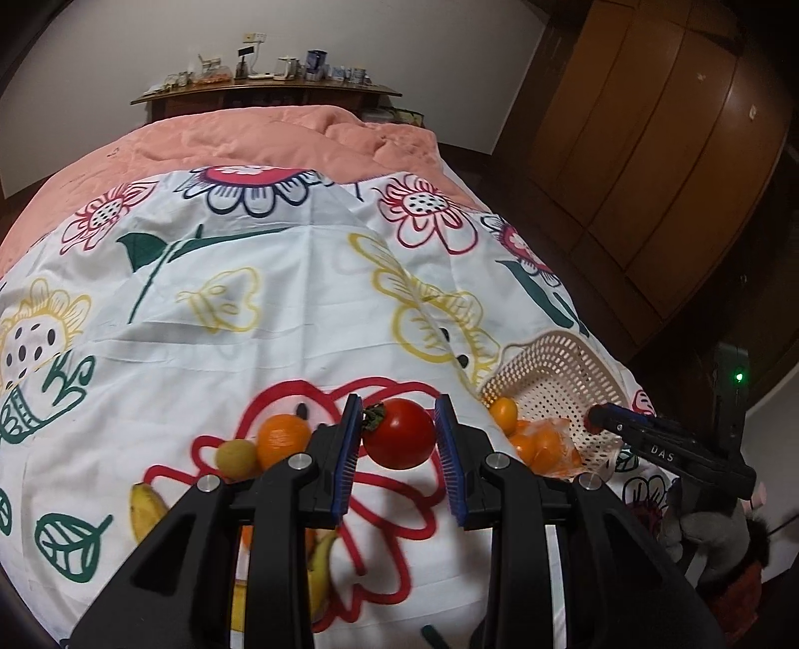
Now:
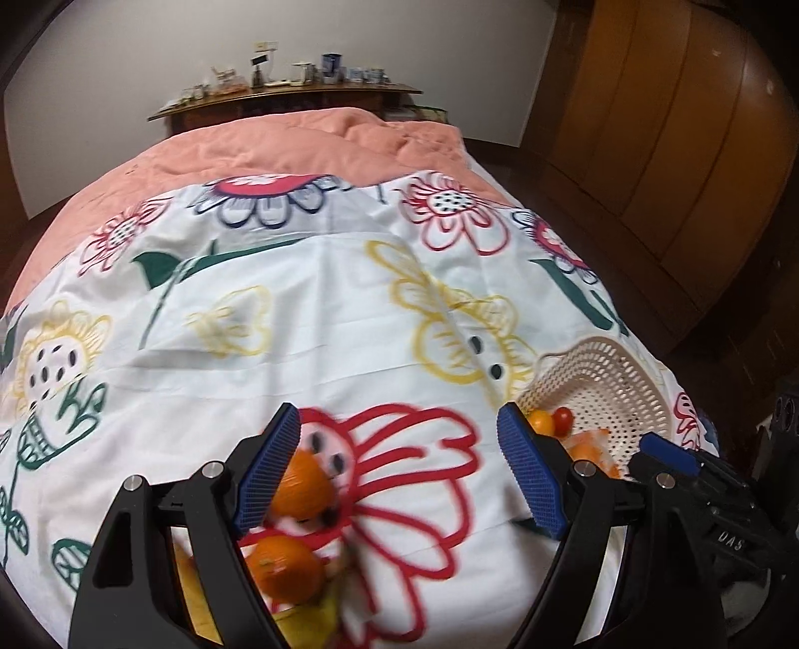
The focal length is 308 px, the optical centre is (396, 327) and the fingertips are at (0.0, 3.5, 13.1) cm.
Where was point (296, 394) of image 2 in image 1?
[284, 368]
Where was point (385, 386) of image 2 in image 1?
[367, 362]
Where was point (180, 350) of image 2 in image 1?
[172, 324]
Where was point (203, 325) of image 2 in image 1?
[197, 301]
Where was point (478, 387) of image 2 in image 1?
[449, 367]
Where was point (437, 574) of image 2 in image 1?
[418, 534]
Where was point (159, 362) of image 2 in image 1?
[150, 335]
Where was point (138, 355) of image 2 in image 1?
[129, 328]
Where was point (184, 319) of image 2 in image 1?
[176, 295]
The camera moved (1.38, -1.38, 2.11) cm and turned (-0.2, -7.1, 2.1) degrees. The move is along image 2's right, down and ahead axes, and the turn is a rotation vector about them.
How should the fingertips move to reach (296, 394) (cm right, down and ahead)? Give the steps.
In image 1: (284, 368)
Lens distortion: small
With the camera's turn undone = (284, 368) rotated by (0.2, 7.1, -2.1) degrees = (327, 369)
Disparity in x = 327 - 296 = 31 px
Pixels from centre = 327 - 396 = -69 px
Depth = (focal length × move right - pixels from centre × move ahead) / disparity = (308 × 1.38 - (-69) × 2.11) / 31 = (425.04 - (-145.59)) / 31 = 570.63 / 31 = 18.4 cm
Right of the camera ≈ -6.3 cm
Down from the camera ≈ 4.3 cm
From the fingertips = (right, down, depth) - fingertips = (-6.3, 4.3, 18.4) - (0.0, 3.5, 13.1) = (-6.3, 0.8, 5.3) cm
Between the fingers? no
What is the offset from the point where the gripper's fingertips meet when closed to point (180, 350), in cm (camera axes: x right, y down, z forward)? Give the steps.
In image 1: (172, 324)
Lens distortion: large, but it has little effect on this depth
With the camera's turn undone = (172, 324) rotated by (0.2, 7.1, -2.1) degrees = (226, 330)
Disparity in x = 226 - 180 = 46 px
Pixels from centre = 226 - 396 = -170 px
Depth = (focal length × move right - pixels from centre × move ahead) / disparity = (308 × 1.38 - (-170) × 2.11) / 46 = (425.04 - (-358.7)) / 46 = 783.74 / 46 = 17.0 cm
Right of the camera ≈ -14.6 cm
Down from the camera ≈ 1.6 cm
From the fingertips = (right, down, depth) - fingertips = (-14.6, 1.6, 17.0) - (0.0, 3.5, 13.1) = (-14.6, -1.9, 3.9) cm
Between the fingers? no
